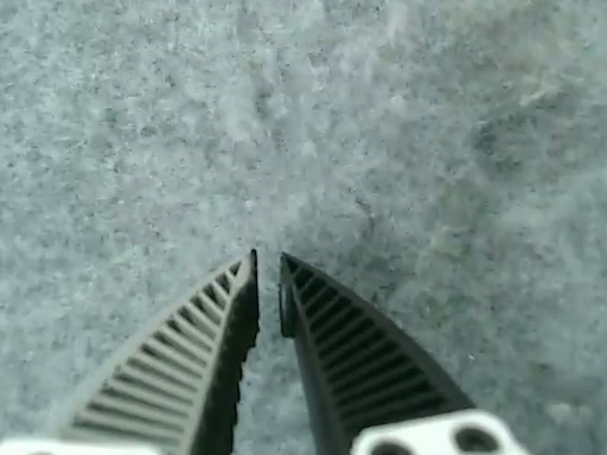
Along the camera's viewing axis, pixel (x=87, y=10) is sixteen centimetres out.
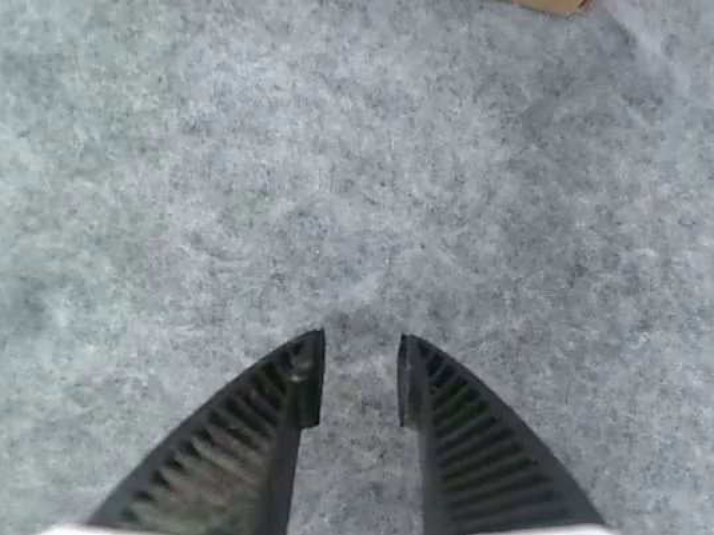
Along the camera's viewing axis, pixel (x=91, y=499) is thirteen centimetres out.
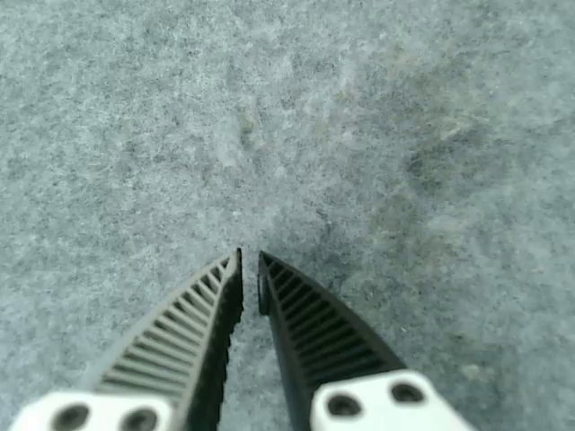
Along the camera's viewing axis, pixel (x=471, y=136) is fifteen centimetres out.
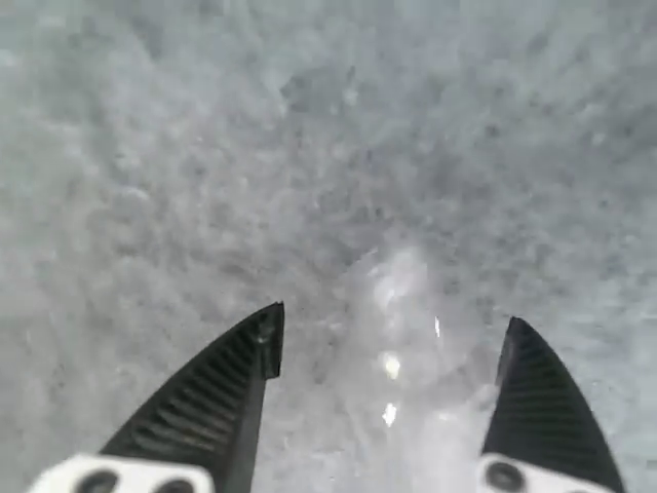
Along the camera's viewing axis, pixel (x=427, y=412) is sixteen centimetres out.
